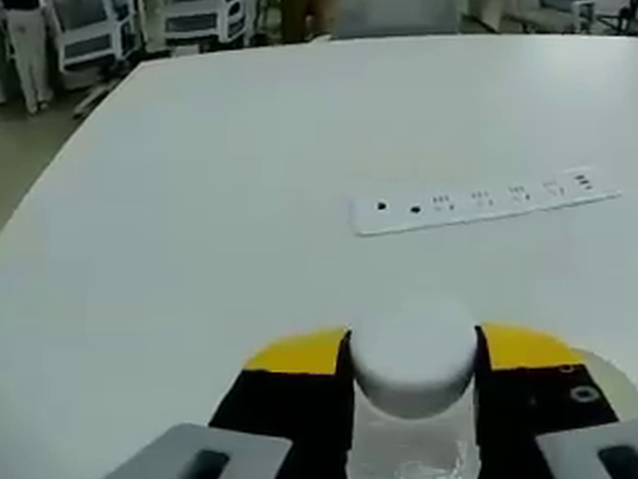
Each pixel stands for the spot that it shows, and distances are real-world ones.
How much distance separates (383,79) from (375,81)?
0.020 meters

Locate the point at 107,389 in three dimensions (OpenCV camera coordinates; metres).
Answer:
(-0.169, 0.124, 0.291)

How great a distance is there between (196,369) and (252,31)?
264.9 centimetres

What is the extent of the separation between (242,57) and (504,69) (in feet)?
1.725

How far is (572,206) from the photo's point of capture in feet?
1.240

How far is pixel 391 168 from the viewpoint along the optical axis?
1.528 feet

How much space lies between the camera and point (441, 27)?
52.41 inches

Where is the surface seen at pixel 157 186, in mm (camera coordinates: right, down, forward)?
(-197, -55, 488)

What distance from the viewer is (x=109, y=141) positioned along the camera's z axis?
1.930ft

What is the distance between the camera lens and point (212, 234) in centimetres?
41.4

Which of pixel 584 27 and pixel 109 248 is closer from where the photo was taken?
pixel 109 248

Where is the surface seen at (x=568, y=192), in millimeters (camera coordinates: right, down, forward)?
(264, -42, 396)

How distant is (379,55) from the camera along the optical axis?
2.463ft

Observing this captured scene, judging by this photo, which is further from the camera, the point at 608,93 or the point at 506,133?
the point at 608,93

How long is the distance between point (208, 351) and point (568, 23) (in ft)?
9.350

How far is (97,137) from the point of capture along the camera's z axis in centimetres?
60.4

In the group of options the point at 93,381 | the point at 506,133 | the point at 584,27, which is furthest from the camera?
the point at 584,27

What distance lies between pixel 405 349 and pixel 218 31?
243.1 cm

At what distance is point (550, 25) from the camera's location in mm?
2184

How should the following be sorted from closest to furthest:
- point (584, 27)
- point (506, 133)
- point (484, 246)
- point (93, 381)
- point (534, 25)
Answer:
point (93, 381) < point (484, 246) < point (506, 133) < point (584, 27) < point (534, 25)

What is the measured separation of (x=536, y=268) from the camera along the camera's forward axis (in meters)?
0.330

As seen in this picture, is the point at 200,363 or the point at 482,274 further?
the point at 482,274

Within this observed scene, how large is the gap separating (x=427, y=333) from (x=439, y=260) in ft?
0.836
